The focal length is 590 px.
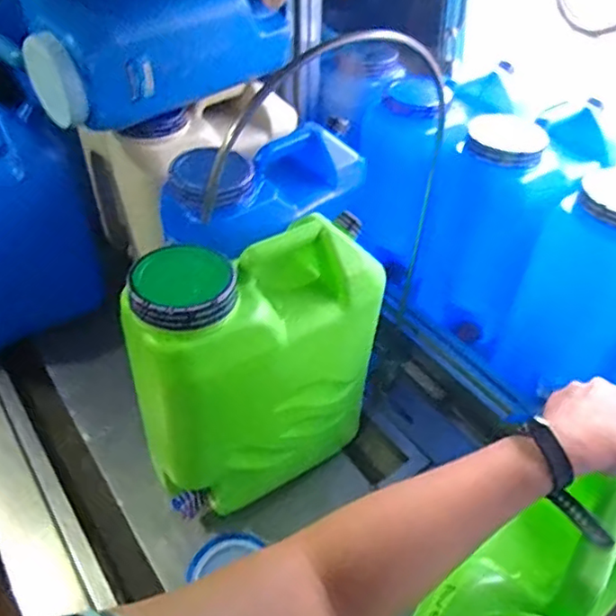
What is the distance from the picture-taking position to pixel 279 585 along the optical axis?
356 mm

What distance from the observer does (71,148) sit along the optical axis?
1020 mm

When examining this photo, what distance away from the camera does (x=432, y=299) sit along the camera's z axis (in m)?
1.14

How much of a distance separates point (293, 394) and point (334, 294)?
0.447 ft

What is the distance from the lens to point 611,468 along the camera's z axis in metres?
0.46

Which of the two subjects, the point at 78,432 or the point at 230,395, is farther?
the point at 78,432

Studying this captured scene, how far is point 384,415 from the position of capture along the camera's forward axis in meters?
1.01

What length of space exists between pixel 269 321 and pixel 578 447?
350 mm

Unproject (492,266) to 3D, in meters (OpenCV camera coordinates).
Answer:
(0.309, -0.070, 0.984)

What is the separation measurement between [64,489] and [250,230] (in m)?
0.53

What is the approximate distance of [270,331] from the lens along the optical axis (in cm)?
67.8

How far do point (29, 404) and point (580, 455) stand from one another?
885 mm

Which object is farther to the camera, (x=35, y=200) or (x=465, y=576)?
(x=35, y=200)

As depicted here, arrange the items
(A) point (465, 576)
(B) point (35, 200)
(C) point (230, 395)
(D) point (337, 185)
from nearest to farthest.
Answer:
(A) point (465, 576) → (C) point (230, 395) → (D) point (337, 185) → (B) point (35, 200)

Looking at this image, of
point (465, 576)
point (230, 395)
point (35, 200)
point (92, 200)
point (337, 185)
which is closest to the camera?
point (465, 576)

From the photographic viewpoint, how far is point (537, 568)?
1.654ft

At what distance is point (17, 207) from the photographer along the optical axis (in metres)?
1.00

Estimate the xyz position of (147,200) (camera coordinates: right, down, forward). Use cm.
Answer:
(-27.4, -18.5, 99.8)

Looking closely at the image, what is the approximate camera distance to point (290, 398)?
0.76m

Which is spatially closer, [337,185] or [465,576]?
[465,576]

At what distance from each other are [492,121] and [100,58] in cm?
58.5

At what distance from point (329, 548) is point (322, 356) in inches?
14.83

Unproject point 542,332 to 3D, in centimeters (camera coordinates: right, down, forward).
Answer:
(37.4, 3.8, 94.2)
